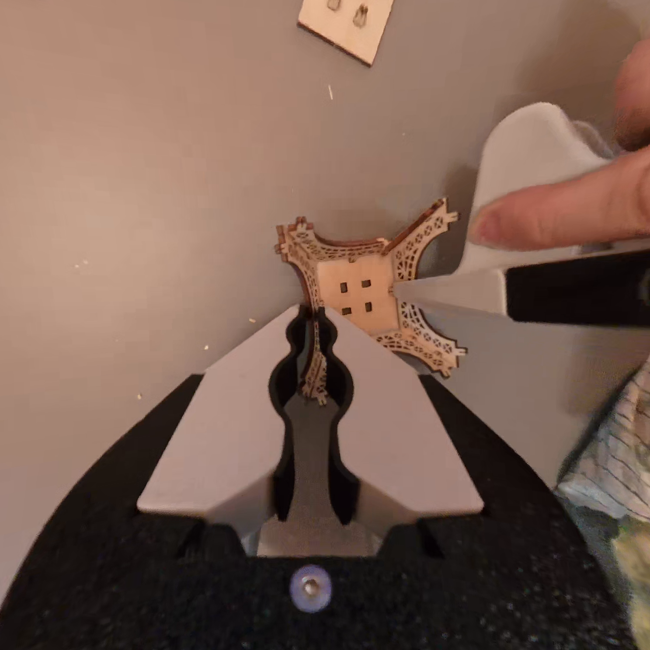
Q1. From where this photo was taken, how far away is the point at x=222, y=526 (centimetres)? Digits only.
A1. 5.8

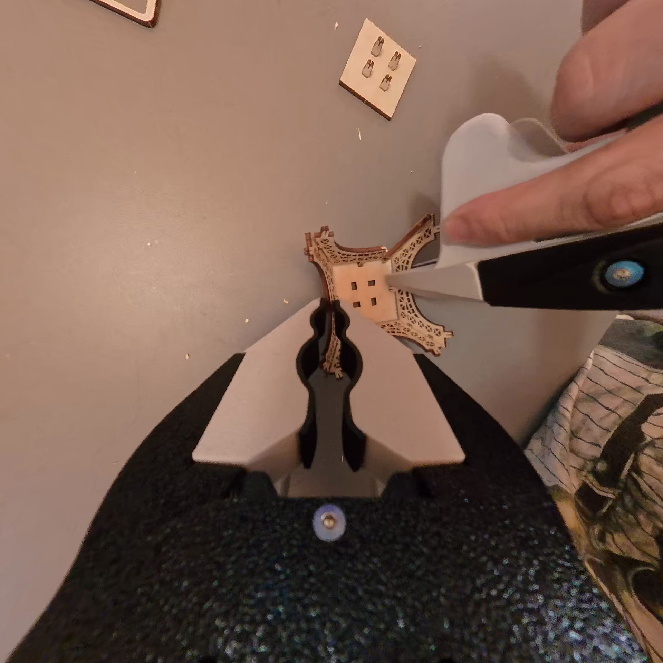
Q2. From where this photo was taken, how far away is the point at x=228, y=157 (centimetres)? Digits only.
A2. 13.6

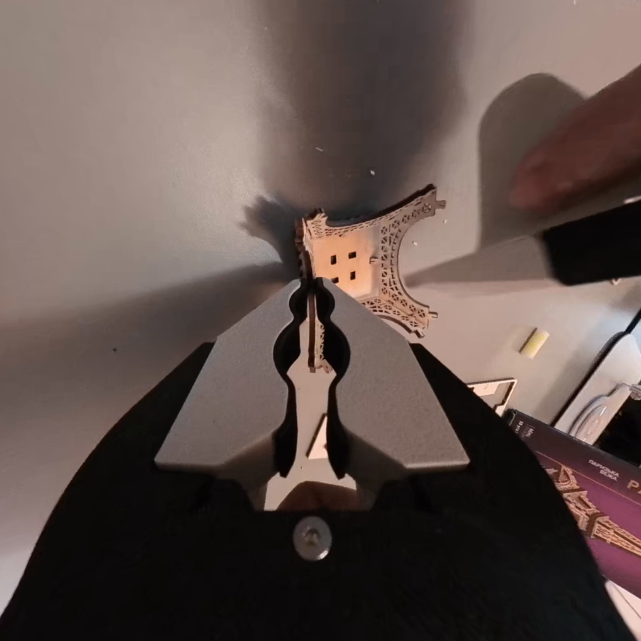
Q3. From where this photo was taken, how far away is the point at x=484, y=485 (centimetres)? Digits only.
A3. 6.3

